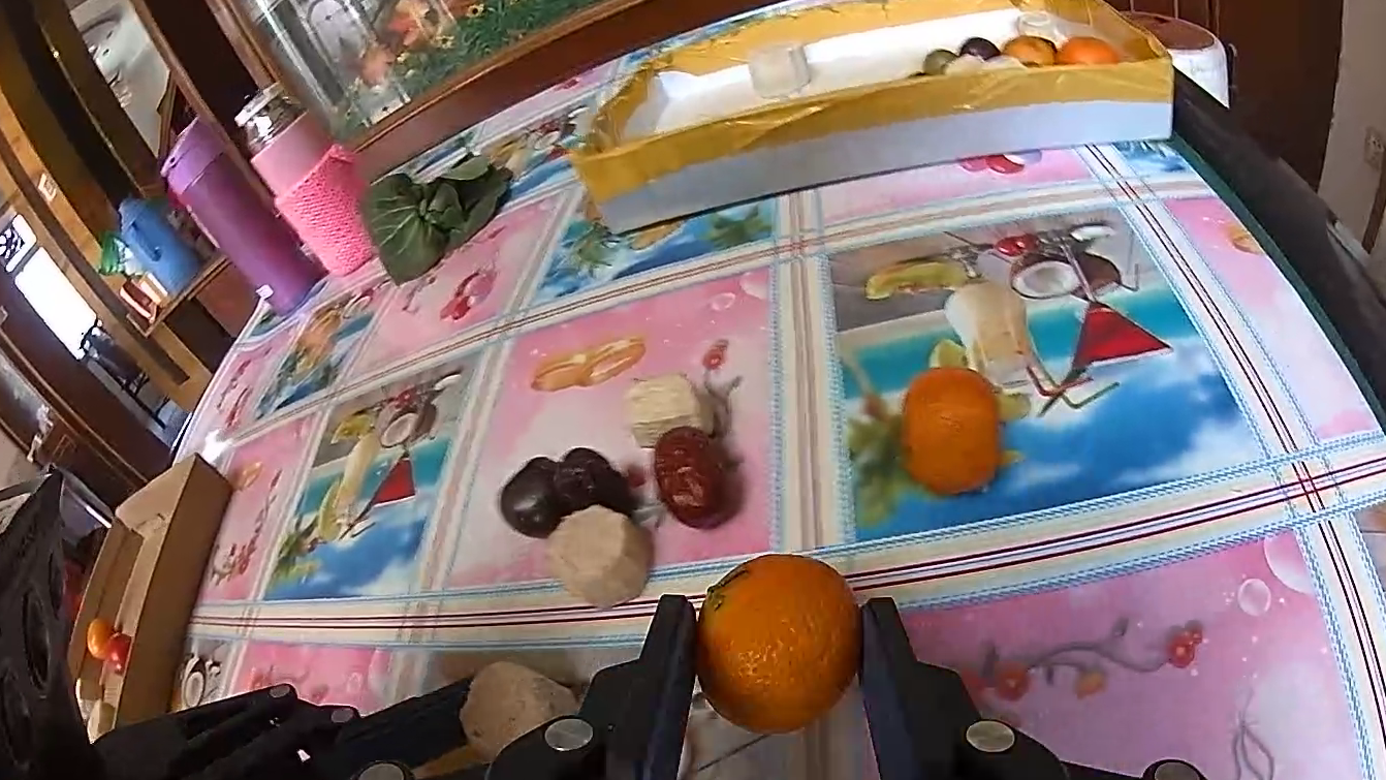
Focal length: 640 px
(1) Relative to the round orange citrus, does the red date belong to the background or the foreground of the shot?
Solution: The background
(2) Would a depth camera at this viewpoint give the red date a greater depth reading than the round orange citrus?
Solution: Yes
